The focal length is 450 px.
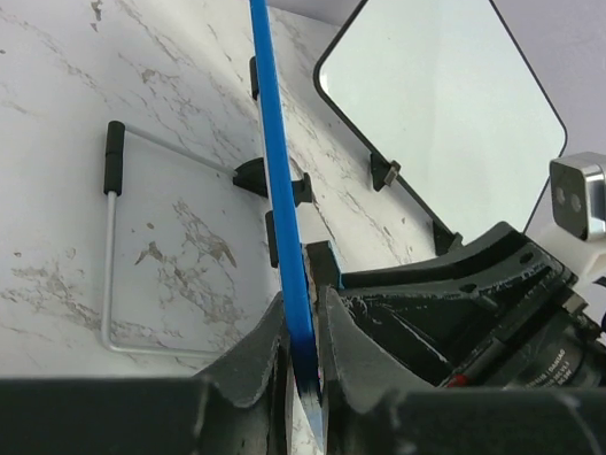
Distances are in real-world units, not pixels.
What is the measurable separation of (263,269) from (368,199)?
223 mm

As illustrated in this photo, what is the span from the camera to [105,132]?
11.68 inches

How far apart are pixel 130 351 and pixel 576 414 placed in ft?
0.795

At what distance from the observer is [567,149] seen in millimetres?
798

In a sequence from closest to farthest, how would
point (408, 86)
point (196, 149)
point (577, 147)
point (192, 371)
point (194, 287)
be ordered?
point (192, 371) → point (194, 287) → point (196, 149) → point (408, 86) → point (577, 147)

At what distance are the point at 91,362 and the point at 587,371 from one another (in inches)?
10.42

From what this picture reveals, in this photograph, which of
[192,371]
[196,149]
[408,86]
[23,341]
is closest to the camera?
[23,341]

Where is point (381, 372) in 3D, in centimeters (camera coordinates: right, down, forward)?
(1.4, 2.7, 8.1)

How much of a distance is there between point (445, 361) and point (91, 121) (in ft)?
0.858

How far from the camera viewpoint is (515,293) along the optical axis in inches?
8.88

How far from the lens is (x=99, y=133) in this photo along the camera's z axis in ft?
0.961

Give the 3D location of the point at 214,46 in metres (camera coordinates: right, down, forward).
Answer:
(-0.086, -0.174, 0.439)

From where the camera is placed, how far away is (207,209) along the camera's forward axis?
331mm

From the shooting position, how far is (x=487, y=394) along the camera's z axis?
0.033 metres

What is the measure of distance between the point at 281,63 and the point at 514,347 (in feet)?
1.349

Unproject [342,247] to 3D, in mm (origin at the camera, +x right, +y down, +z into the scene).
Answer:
(39, 20, 440)

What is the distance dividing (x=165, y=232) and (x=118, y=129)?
0.246 feet

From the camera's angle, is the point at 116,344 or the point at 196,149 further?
the point at 196,149

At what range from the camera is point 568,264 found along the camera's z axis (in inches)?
9.21

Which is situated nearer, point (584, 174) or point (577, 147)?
point (584, 174)

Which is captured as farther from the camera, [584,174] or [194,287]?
[194,287]

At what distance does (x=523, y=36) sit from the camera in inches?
30.96

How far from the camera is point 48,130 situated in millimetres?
268
